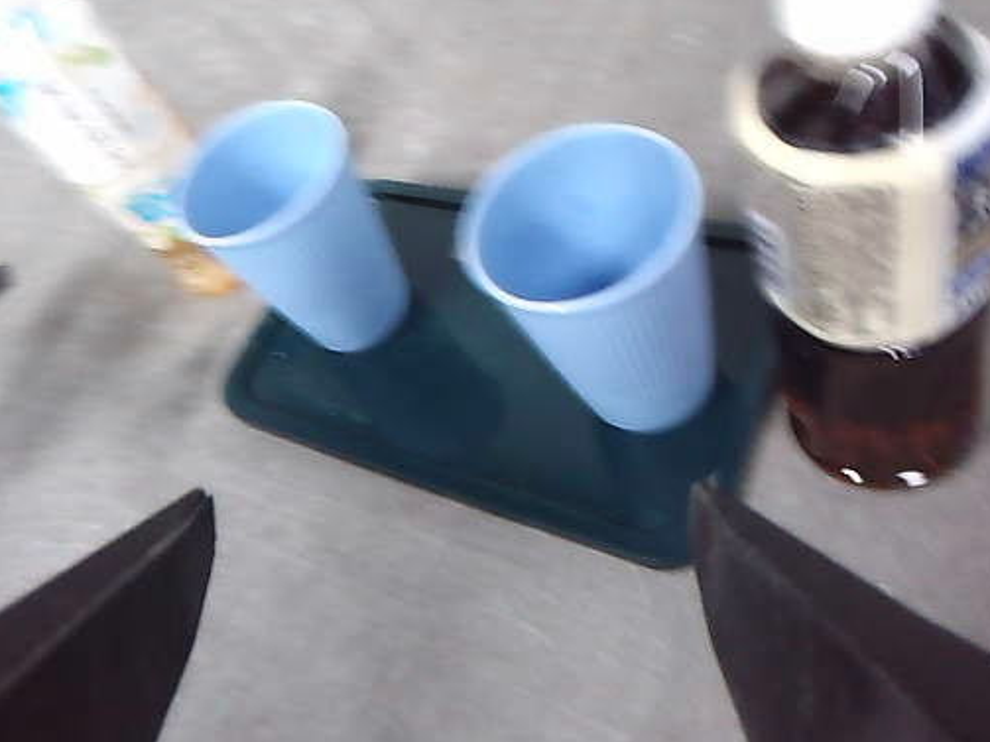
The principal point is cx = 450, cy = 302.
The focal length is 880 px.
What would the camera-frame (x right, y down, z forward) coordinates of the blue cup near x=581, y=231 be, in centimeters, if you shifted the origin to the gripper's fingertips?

(5.2, -5.8, 23.4)

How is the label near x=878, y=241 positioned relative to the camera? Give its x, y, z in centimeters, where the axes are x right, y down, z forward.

(10.5, -1.5, 21.9)

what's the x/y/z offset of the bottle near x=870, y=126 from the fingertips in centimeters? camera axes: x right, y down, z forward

(9.4, -7.0, 7.9)

